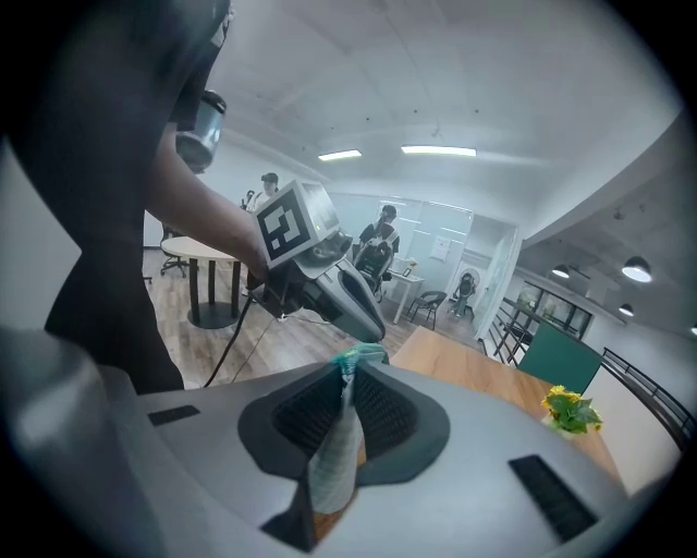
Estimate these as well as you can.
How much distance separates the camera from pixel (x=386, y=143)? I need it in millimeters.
2803 millimeters.
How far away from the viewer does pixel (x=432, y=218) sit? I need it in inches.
117.0 inches.
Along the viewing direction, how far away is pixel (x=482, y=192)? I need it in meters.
2.433 meters.
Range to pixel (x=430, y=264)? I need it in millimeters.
2996 millimeters.
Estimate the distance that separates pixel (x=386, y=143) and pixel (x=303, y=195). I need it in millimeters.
3900 millimeters.
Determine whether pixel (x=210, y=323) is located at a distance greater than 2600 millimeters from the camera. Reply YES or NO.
NO.
